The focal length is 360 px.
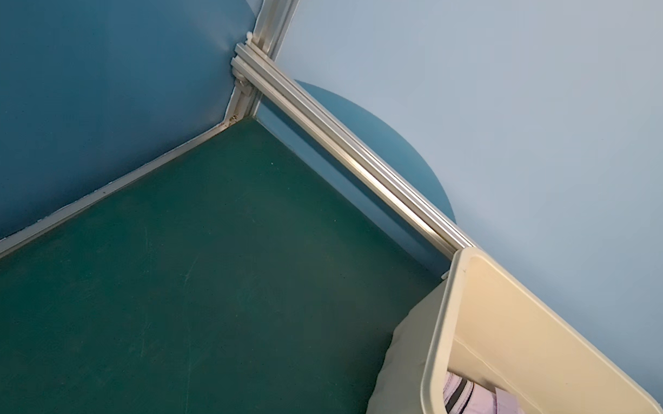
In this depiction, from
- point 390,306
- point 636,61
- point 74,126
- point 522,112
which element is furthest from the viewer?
point 390,306

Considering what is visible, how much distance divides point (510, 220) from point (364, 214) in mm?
193

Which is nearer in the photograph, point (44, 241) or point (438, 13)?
point (44, 241)

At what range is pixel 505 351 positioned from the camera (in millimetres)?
400

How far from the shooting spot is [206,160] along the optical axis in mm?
449

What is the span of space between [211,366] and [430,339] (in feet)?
0.63

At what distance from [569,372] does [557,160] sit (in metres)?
0.22

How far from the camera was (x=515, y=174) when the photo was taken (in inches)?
17.96

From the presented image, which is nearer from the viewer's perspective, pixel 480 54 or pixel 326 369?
pixel 326 369

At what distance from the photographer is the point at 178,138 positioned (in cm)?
48.5

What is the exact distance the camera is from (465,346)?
0.41 meters

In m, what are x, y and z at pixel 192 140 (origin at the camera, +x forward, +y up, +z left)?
(0.506, 0.084, 0.195)

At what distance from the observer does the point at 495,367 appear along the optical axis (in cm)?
41.3

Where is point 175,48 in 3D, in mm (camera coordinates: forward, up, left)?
(386, 153, 164)

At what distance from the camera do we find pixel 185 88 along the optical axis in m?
0.44

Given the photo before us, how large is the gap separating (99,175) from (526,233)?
1.713 ft

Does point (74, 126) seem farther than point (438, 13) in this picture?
No

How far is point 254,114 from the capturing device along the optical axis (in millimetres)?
544

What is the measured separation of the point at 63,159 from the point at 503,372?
1.676ft

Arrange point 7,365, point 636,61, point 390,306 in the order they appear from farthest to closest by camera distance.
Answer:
1. point 390,306
2. point 636,61
3. point 7,365

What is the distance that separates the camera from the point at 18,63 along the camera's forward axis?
0.26 meters

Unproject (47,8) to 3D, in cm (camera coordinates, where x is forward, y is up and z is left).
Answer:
(25.6, 12.9, 19.9)

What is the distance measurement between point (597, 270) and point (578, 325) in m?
0.09
